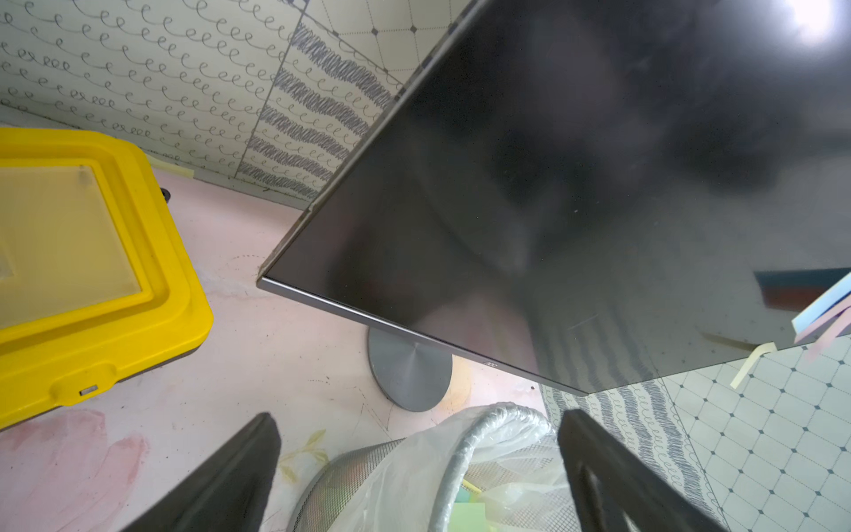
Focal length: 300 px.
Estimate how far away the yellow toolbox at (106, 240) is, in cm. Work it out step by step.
Actual span ≈ 16.9 cm
Endpoints: (106, 135), (106, 389)
Apparent span = 389 - 135 = 254 px
Depth = focal length · actual span / apparent span = 300 · 16.9 / 254 = 20.0 cm
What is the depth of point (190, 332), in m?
0.223
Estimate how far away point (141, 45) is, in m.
0.311
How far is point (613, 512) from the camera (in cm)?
7.9
